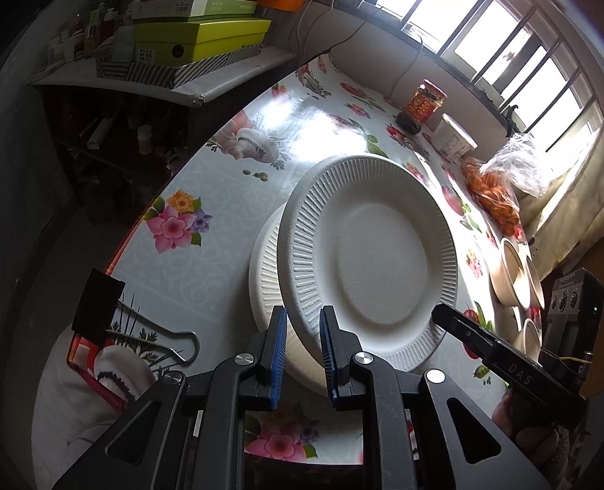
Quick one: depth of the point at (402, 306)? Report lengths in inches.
6.7
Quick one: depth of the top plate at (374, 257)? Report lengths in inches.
6.7
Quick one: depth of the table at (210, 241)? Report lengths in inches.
6.7
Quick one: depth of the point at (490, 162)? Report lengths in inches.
16.1
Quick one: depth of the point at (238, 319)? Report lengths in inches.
5.9
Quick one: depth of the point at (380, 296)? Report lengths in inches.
6.5
